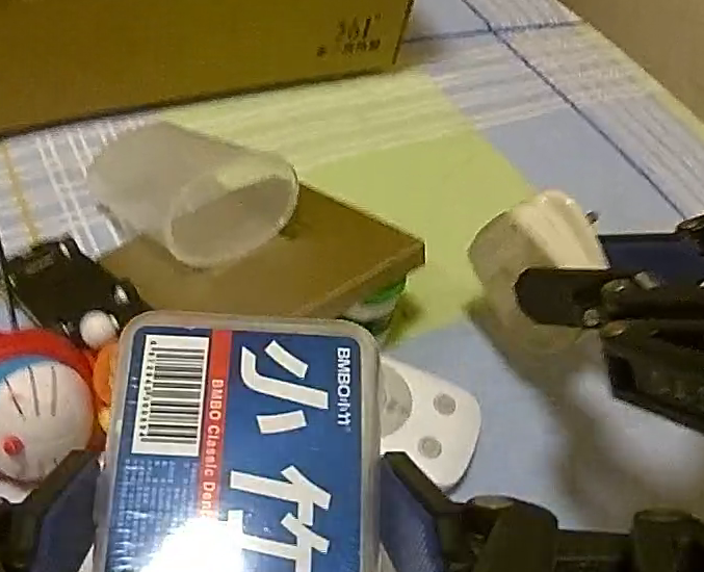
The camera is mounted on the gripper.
The distance between the lens and pixel <693, 559> is 87 mm.
Depth comparison of pixel <553, 14> and pixel <250, 15>: the farther is pixel <553, 14>.
Comparing how far pixel <672, 206> and pixel <622, 44> are from the camera, the farther is pixel <622, 44>.
Between pixel <580, 569> and pixel <622, 44>, the distance is 1027 mm.
Between pixel <580, 569> and pixel <692, 396>, the nearer to the camera turns out to be pixel <580, 569>.
